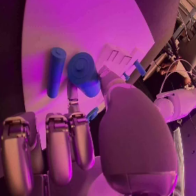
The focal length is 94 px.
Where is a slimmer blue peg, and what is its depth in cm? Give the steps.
Position in the image: (56, 71)
Opposite edges: (53, 98), (59, 47)
Span in the image = √((59 - 53)² + (98 - 47)²) = 51 px
True span ≈ 4.9 cm
Depth = focal length · true span / span in the image = 94 · 4.9 / 51 = 9.0 cm
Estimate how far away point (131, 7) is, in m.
0.10
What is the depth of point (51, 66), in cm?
8.0
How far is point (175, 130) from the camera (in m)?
2.55
